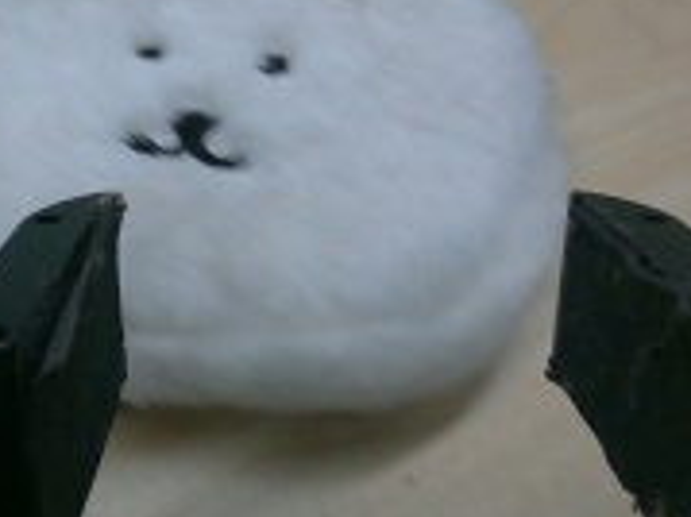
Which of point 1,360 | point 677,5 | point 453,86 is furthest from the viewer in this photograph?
point 677,5

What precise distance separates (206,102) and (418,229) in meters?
0.046

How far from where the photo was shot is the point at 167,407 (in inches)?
5.73

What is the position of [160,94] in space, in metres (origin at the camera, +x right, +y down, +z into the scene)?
(-0.035, -0.031, 0.153)

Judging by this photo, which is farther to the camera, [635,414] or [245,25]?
[245,25]

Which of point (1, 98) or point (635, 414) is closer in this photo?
point (635, 414)

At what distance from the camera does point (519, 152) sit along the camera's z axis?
155 mm

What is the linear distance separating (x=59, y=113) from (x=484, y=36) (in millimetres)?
84

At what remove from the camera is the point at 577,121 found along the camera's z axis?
0.199 meters

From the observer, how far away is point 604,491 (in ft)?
0.484

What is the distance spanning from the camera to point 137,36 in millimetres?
161

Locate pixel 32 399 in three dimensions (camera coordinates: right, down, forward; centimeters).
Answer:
(-2.6, 1.2, 6.8)

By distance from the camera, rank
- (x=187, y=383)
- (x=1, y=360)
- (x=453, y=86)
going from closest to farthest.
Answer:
(x=1, y=360) → (x=187, y=383) → (x=453, y=86)

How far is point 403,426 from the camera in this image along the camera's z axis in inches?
5.88

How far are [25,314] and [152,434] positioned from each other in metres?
0.076

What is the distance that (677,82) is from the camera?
21.2 centimetres

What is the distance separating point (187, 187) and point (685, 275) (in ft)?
0.273

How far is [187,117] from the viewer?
0.497ft

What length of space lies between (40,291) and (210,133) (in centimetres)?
8.1

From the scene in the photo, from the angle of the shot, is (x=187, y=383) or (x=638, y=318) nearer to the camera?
(x=638, y=318)

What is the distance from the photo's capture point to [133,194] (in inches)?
5.38

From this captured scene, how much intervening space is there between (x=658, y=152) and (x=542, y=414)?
0.252 feet

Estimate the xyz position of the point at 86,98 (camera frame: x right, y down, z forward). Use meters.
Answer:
(-0.048, -0.030, 0.150)
